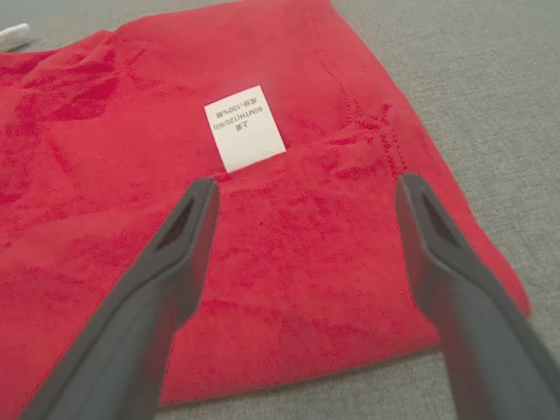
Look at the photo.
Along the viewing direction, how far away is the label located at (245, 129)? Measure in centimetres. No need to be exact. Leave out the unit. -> 17
